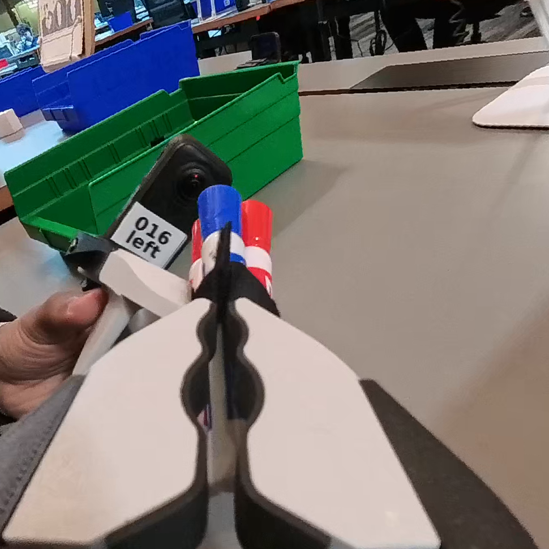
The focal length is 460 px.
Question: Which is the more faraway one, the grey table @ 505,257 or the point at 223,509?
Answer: grey table @ 505,257

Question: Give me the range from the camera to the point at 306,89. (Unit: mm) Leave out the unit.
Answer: 846

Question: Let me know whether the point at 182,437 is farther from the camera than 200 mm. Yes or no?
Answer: No

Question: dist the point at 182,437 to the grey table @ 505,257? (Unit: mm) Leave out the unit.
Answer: 304

